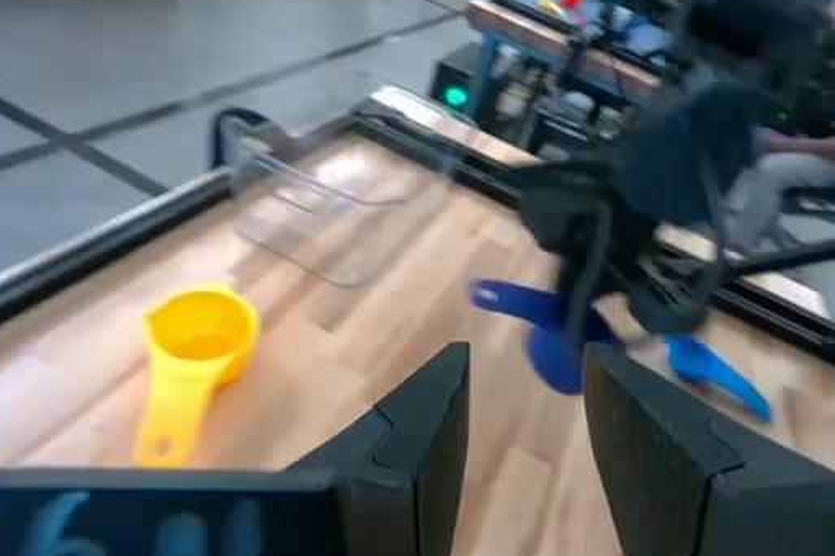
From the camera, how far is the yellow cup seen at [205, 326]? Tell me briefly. Roughly 15.8 inches.
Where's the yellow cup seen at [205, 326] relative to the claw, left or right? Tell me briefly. Confirmed: left.
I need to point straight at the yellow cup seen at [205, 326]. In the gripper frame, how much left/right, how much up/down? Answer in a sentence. It's 8.9 inches left and 4.6 inches down.
